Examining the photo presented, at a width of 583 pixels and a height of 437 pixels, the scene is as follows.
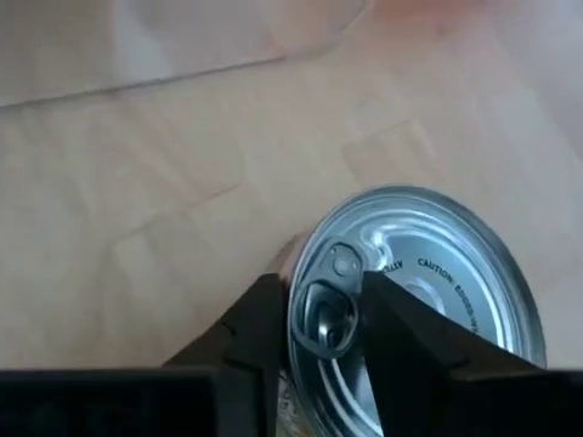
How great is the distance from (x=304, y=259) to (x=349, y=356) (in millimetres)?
26

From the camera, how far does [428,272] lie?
0.348ft

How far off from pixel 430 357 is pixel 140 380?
1.83 inches

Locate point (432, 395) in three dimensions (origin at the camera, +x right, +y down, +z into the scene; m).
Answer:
(0.022, 0.028, 0.062)

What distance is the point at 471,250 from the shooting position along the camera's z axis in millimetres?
109

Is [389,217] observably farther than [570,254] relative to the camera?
No

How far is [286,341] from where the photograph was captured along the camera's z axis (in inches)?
3.53

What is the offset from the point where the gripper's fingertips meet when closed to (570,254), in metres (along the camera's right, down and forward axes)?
(0.097, -0.006, 0.041)

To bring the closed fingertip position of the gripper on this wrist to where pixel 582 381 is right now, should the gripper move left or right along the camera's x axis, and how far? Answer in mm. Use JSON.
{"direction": "right", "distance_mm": 19}

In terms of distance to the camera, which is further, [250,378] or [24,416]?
[250,378]

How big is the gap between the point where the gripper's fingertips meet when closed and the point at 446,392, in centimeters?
5.4

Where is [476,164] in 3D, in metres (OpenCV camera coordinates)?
(0.065, -0.019, 0.141)

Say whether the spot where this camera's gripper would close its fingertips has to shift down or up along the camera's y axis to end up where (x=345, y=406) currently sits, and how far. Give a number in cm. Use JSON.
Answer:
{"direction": "down", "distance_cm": 2.5}

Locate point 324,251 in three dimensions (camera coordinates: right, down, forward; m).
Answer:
(0.008, 0.008, 0.097)

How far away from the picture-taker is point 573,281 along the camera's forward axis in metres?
0.148

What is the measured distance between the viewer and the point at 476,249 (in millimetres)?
109

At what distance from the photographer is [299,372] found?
0.090 m

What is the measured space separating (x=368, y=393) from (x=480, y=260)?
4.7 centimetres

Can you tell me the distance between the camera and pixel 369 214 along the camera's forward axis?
0.332 feet

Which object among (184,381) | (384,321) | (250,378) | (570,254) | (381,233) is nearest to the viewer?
(184,381)

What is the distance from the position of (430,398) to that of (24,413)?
5.6 centimetres

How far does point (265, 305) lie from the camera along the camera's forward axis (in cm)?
8.3

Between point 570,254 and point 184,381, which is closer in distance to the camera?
point 184,381

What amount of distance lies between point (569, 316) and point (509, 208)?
0.045 m

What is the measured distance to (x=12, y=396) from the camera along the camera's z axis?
0.035 m

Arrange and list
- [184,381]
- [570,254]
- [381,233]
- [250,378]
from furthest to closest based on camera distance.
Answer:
[570,254]
[381,233]
[250,378]
[184,381]

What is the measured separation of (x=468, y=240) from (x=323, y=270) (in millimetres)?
43
